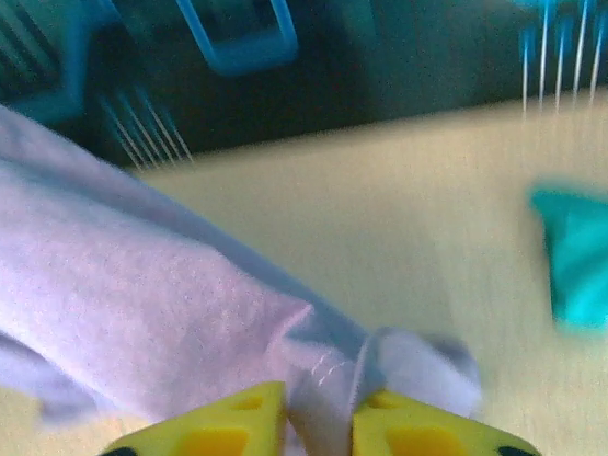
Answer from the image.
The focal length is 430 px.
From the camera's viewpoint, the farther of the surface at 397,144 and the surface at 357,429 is the surface at 397,144.
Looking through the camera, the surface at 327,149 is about 615 mm away.
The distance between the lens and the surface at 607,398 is 301 mm.
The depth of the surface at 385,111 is 586 mm.
